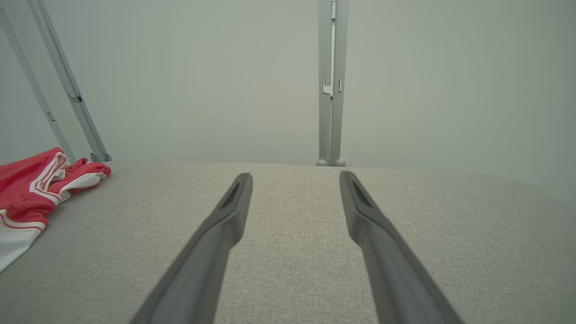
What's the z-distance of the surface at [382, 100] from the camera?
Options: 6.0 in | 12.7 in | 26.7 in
26.7 in
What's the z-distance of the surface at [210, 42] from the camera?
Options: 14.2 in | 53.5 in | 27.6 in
27.6 in
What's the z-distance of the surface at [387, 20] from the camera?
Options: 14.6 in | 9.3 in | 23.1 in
23.1 in
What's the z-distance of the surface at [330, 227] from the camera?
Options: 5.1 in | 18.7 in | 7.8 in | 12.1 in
12.1 in
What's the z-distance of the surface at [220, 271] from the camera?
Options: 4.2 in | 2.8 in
2.8 in
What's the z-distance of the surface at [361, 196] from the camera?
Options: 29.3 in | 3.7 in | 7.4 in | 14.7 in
3.7 in
